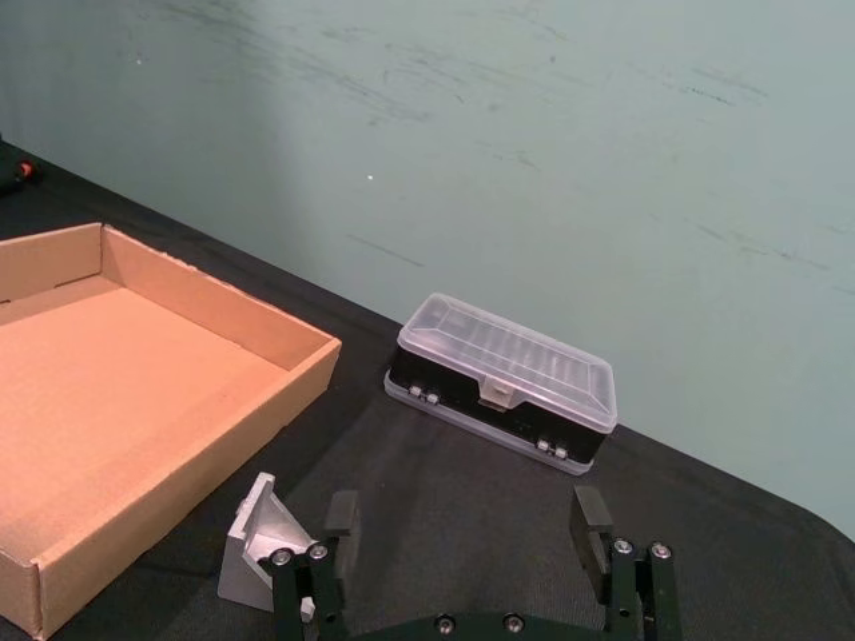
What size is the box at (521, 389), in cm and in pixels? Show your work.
Actual size ≈ 15.2 cm
Edges: (398, 337), (613, 428)
Apparent size = sqrt((613 - 398)^2 + (428 - 337)^2) = 233 px
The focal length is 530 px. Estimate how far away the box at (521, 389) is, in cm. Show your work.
Depth = focal length * actual size / apparent size = 530 * 15.2 / 233 = 34.6 cm
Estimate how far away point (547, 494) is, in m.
0.33
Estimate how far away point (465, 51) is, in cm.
61.7
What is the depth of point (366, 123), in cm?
68.7
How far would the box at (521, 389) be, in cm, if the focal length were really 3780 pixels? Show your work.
Depth = focal length * actual size / apparent size = 3780 * 15.2 / 233 = 246.6 cm
